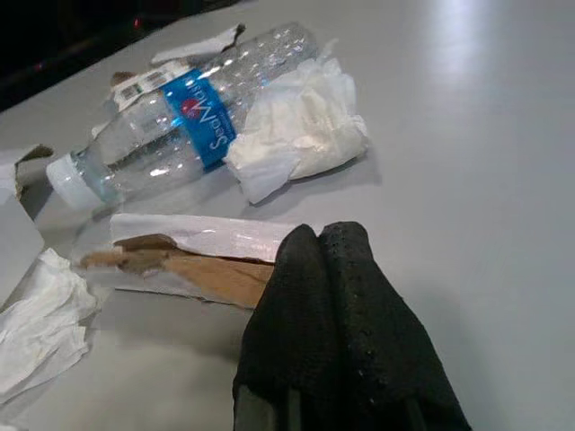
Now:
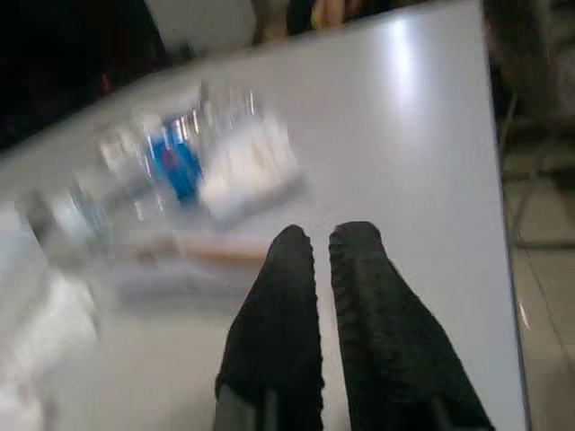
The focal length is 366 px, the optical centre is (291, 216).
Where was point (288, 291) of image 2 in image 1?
on the gripper
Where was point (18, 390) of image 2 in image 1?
out of view
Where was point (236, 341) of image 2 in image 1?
on the gripper
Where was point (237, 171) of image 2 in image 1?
[279, 132]
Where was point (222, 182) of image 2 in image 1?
[259, 146]
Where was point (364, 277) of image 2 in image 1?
on the gripper
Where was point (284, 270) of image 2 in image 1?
on the gripper
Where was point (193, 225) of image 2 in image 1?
[220, 199]
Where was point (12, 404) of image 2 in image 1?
out of view
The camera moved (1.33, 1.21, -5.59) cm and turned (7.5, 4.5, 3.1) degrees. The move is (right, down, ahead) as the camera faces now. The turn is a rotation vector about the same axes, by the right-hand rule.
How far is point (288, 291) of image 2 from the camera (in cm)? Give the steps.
In image 1: it moves with the camera, so can't triangulate
Depth ≈ 7.0 cm
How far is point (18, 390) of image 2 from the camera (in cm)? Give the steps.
In image 1: out of view, so can't triangulate
Depth ≈ 15.6 cm
